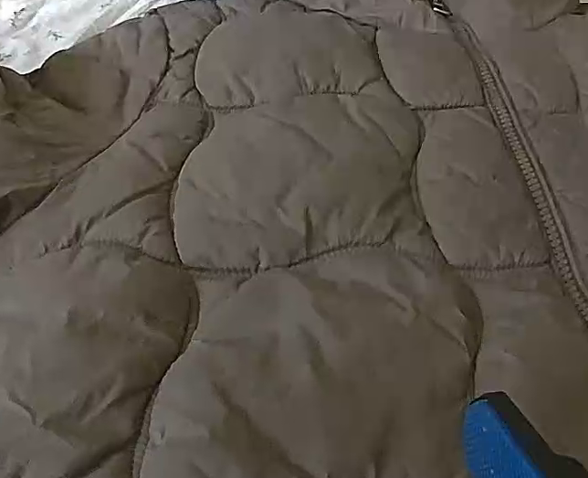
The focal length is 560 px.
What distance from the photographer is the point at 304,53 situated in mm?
287

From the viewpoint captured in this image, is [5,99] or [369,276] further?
[5,99]

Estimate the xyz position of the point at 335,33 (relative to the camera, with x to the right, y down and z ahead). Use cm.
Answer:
(2.5, -11.5, 30.2)

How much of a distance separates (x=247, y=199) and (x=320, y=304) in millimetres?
58

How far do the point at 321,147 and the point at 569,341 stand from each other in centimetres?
12.7

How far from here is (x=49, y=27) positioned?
0.378 m

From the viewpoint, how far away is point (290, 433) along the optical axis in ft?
0.483

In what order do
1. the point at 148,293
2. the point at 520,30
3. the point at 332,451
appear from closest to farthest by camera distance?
the point at 332,451 → the point at 148,293 → the point at 520,30

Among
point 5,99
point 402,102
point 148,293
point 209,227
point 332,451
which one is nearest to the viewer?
point 332,451

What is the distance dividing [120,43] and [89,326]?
0.202m

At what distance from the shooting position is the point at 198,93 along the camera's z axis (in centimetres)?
26.6

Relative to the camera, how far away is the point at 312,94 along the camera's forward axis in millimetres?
263

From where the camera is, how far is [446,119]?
0.259 m

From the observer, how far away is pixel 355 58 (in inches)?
11.24

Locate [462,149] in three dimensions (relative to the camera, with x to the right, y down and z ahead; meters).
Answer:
(0.077, -0.040, 0.245)

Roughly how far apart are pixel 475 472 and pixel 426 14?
0.282 meters

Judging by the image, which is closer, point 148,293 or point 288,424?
point 288,424

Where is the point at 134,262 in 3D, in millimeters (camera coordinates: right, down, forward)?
(-55, 8, 188)

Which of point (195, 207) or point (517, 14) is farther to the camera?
point (517, 14)

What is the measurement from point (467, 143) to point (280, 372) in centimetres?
14.8

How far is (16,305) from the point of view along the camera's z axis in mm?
171

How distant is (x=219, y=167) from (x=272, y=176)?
0.022 m

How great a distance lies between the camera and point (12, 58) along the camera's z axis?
34.5 cm
